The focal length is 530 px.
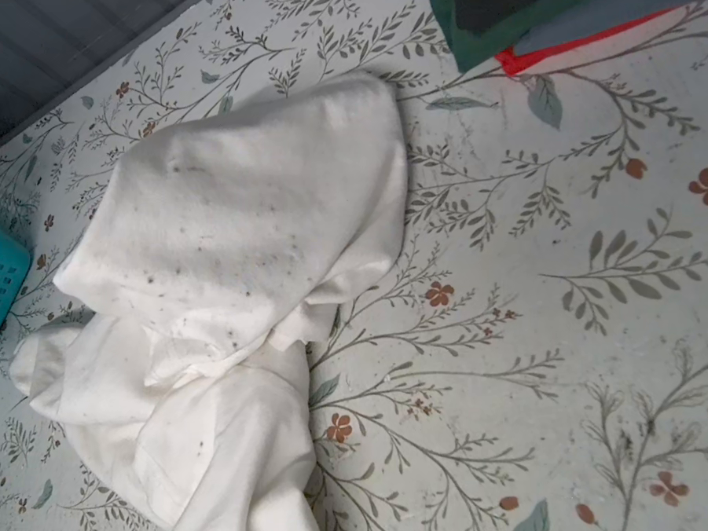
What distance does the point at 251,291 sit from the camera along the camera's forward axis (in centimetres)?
28.5

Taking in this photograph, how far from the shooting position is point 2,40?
0.54 metres

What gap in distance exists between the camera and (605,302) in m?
0.26

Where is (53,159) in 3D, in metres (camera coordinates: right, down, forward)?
(-0.322, -0.105, 0.533)

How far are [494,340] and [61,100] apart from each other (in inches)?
21.29

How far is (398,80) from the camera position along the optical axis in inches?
14.01

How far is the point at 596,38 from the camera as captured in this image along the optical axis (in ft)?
0.99

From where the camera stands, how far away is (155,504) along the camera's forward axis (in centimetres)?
30.6

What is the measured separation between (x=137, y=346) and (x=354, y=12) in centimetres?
27.2

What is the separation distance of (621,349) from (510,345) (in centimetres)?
4.7

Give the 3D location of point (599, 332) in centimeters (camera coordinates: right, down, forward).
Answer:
(11.0, 2.9, 25.7)

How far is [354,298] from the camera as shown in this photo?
31.7 cm

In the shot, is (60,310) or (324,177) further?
(60,310)

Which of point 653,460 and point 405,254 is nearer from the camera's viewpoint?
point 653,460

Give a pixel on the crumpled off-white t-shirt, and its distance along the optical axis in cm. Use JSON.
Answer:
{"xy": [239, 285], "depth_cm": 28.3}

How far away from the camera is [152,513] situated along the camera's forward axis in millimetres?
323

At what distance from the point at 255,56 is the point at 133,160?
0.653 ft

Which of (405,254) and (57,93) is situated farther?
(57,93)
